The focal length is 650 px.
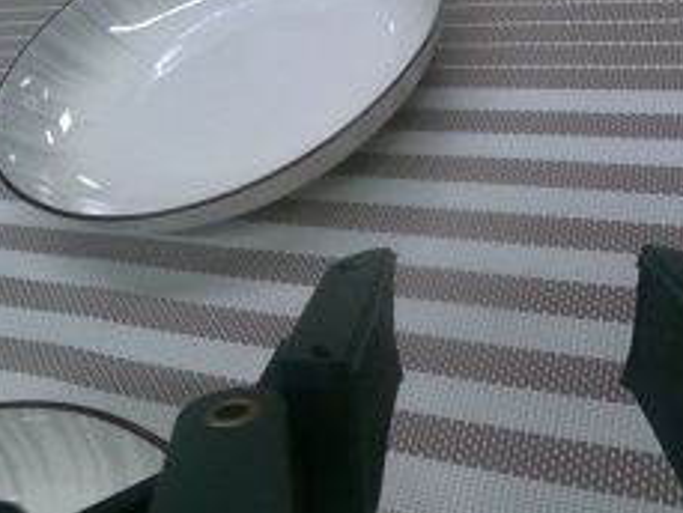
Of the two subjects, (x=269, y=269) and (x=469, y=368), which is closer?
(x=469, y=368)

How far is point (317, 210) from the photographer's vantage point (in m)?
0.230

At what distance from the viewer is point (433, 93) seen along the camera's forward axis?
24.3cm

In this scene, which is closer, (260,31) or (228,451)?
(228,451)

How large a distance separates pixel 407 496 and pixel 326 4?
21.5cm

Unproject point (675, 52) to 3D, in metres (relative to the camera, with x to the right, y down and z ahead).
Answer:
(0.119, -0.073, 0.214)

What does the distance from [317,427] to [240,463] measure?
0.013 metres

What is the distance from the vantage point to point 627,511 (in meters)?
0.141

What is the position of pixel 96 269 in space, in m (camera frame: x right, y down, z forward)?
(-0.086, 0.005, 0.252)

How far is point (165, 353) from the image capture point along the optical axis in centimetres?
21.8

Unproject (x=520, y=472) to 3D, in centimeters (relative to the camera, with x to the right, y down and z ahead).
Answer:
(4.4, 5.4, 15.5)

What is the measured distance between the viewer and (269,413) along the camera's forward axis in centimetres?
7.0

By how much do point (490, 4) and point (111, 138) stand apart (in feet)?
0.544

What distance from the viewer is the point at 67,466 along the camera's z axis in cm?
16.9

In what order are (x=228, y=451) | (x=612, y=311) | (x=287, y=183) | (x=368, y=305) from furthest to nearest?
(x=287, y=183) > (x=612, y=311) > (x=368, y=305) > (x=228, y=451)

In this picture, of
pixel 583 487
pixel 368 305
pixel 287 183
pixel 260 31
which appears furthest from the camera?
pixel 260 31

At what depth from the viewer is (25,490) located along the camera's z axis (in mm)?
176

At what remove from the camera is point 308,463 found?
76 millimetres

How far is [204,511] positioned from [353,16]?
25.4 centimetres

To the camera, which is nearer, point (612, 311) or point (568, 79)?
point (612, 311)

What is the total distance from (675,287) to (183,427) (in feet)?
0.206

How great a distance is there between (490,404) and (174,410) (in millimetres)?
96

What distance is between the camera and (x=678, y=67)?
0.686ft
